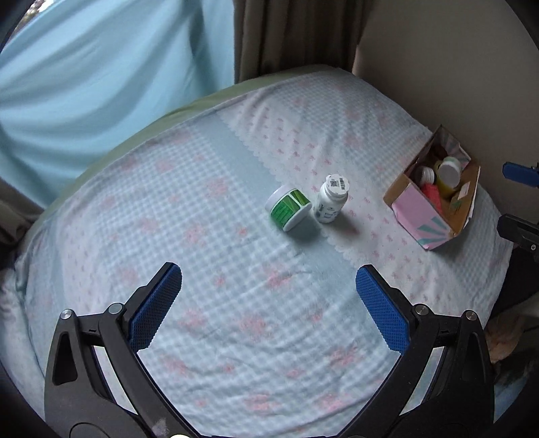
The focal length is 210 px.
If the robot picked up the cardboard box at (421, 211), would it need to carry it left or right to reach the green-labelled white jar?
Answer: left
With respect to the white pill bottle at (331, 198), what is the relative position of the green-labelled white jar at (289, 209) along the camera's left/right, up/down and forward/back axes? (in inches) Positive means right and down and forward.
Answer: [-2.6, 0.7, 0.8]
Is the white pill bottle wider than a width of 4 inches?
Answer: No
